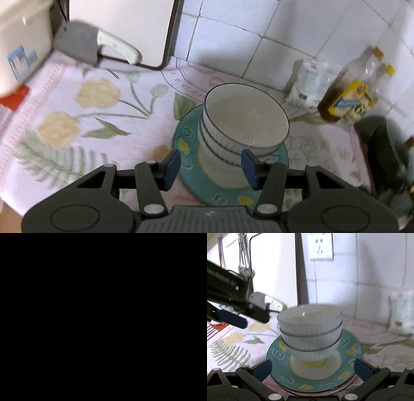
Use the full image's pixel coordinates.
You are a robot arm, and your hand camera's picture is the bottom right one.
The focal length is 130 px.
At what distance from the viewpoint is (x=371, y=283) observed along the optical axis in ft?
1.179

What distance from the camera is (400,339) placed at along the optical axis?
0.310m

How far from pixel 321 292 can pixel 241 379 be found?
0.424 metres

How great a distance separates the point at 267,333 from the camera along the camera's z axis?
395mm

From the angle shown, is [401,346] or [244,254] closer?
[401,346]

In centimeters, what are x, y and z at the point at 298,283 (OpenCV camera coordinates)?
(-4.4, -11.8, 44.1)

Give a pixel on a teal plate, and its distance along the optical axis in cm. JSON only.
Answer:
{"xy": [278, 354], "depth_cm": 26.1}

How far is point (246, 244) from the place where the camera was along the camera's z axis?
50.5 centimetres

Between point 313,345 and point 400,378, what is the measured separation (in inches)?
5.78

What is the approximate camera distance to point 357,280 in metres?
0.378

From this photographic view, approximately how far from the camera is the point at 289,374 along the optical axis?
22.1 centimetres

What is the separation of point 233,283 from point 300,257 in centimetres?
38.1

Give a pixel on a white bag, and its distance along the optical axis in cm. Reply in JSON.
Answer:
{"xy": [404, 313], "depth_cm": 29.7}

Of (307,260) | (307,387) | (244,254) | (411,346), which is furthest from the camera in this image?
(244,254)

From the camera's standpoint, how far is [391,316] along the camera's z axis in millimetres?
332

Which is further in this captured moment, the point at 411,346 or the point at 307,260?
the point at 307,260

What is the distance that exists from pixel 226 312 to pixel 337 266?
1.140ft

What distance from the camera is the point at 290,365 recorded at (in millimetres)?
245

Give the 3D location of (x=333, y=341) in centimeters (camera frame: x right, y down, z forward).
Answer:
(3.7, 4.0, 20.6)
